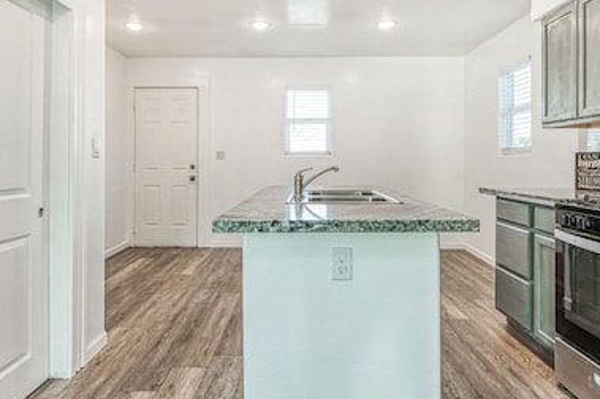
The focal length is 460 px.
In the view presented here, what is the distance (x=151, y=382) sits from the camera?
2453 mm

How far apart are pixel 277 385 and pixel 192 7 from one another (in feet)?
10.4

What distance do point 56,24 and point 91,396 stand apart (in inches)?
74.4

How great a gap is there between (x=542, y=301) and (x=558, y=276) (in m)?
0.35

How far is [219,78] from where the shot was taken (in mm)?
5634

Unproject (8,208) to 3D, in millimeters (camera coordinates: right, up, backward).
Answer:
(-1333, -32, -2071)

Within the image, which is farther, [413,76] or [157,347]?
[413,76]

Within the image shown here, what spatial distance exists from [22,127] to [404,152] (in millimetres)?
4443

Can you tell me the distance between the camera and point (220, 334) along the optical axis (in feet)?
10.1

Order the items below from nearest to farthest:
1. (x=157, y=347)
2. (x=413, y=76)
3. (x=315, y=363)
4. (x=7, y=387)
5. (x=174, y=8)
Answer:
1. (x=315, y=363)
2. (x=7, y=387)
3. (x=157, y=347)
4. (x=174, y=8)
5. (x=413, y=76)

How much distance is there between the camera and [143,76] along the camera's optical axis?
565 centimetres

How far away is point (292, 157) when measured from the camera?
18.7 ft

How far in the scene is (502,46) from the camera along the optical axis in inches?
180

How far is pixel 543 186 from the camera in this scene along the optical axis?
13.0ft

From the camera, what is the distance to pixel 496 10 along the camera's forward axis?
152 inches

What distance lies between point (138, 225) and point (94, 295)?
3.29 meters

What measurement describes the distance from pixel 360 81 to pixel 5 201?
4401 millimetres

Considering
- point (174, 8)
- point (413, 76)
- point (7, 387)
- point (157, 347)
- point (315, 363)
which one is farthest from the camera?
point (413, 76)

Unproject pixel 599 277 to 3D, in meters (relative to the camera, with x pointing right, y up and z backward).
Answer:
(1.32, -0.34, -2.09)

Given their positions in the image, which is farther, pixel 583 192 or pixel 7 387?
pixel 583 192

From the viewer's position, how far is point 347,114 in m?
5.66

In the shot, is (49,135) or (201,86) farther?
(201,86)

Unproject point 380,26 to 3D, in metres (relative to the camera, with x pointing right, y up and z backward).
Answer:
(0.79, 1.70, -4.32)
